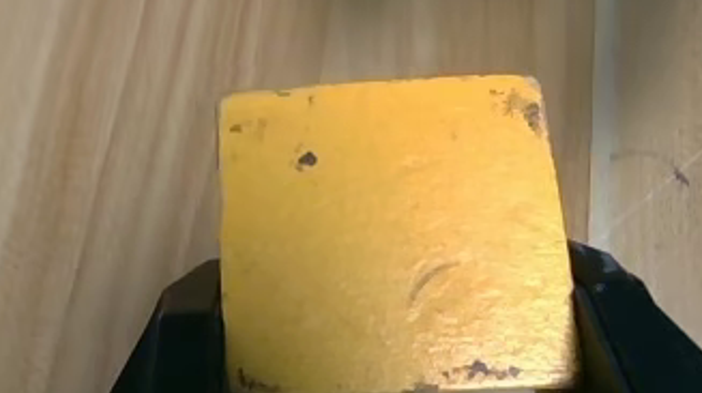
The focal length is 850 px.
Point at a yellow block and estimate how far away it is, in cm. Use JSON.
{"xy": [398, 271], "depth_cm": 11.1}
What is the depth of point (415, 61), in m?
0.26
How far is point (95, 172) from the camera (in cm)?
24.4
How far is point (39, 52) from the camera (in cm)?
25.7
